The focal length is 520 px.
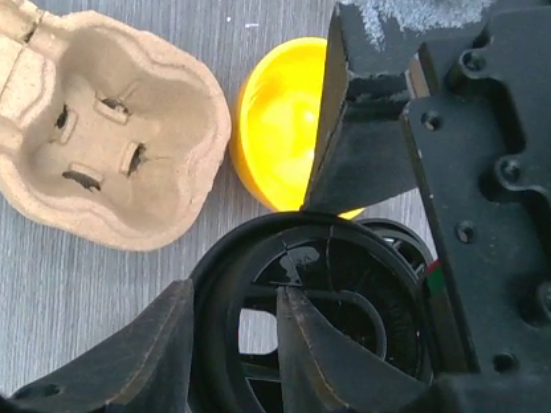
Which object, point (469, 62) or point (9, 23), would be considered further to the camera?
point (9, 23)

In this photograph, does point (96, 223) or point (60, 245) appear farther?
point (60, 245)

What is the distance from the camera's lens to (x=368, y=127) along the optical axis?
0.411ft

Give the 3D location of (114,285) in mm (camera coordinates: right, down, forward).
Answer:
(-97, 47, 303)

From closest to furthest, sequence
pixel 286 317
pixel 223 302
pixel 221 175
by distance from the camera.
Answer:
pixel 286 317 → pixel 223 302 → pixel 221 175

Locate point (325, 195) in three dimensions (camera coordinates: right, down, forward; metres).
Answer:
(0.015, -0.003, 0.162)

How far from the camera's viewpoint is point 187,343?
0.425 feet

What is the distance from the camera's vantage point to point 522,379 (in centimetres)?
3.5

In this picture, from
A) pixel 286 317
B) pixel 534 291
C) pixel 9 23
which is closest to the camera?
pixel 534 291

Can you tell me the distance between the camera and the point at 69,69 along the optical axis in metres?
0.258

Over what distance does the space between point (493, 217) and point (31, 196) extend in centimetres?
19.7

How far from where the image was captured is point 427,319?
0.089 m

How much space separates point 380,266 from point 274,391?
50 millimetres

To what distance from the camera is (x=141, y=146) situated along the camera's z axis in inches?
11.58

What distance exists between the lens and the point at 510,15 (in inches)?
3.60

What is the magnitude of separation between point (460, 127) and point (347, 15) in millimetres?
45

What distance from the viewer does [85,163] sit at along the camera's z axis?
0.901ft

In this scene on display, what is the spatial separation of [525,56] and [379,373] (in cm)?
5.7

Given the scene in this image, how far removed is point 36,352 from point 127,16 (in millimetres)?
204

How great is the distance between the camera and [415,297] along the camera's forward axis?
160 mm

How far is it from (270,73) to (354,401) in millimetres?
260

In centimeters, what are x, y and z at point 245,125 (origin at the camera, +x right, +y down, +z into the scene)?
(-1.7, -4.4, 28.6)

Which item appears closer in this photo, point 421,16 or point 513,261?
point 513,261
